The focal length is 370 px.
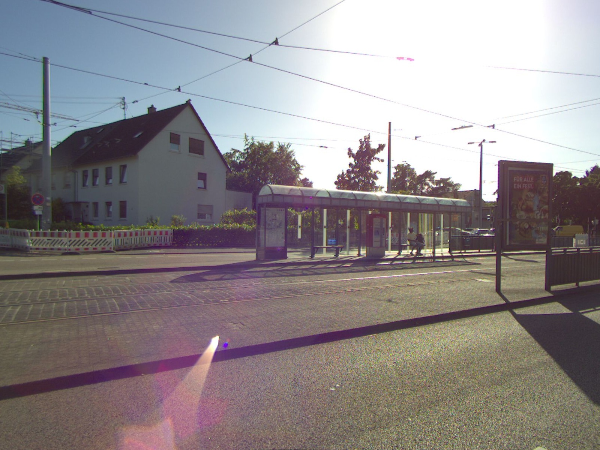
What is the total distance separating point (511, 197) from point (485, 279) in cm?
240

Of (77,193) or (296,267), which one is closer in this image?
(296,267)

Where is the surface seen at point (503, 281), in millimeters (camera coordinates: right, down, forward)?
(5334, 1415, 9827)

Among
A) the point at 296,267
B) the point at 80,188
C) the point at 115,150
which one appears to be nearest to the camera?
the point at 296,267

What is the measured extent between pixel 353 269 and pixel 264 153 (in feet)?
149

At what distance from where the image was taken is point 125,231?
791 inches

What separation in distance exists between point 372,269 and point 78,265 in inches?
373

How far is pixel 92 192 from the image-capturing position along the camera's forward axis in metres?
31.2

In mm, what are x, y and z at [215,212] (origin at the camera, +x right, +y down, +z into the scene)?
(-7974, -1148, 34396)

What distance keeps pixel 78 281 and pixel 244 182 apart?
132 ft

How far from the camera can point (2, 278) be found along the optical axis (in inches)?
366

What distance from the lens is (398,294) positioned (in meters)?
7.62

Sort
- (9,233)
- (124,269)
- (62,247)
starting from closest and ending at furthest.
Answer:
(124,269), (62,247), (9,233)

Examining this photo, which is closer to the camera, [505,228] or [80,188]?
[505,228]

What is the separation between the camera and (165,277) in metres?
10.0

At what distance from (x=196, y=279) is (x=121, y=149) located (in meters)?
23.2

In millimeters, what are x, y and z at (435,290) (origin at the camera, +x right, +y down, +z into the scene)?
(2954, 1367, 8119)

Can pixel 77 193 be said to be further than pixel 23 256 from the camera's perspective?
Yes

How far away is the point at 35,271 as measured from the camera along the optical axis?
9754mm

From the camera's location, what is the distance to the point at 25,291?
25.0 feet

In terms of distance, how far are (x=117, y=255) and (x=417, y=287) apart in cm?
1269

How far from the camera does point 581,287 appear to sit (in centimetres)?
918

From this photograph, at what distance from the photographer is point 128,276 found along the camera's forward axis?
997 cm
